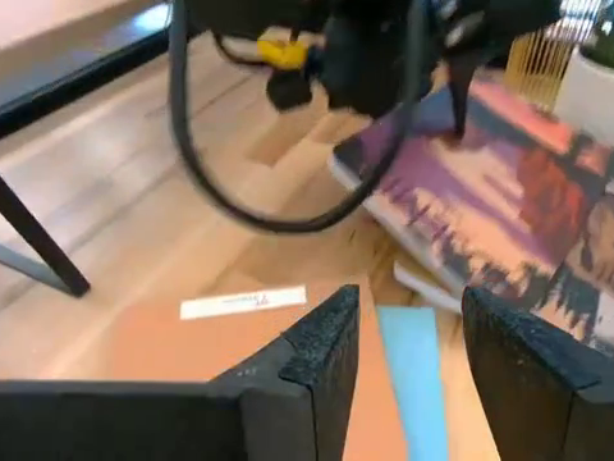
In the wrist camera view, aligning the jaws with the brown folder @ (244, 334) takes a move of 0.084m to the left and 0.091m down.
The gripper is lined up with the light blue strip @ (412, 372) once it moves 0.018m to the right and 0.102m down.
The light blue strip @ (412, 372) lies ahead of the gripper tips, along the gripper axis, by 0.102m.
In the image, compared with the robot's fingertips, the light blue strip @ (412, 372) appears lower.
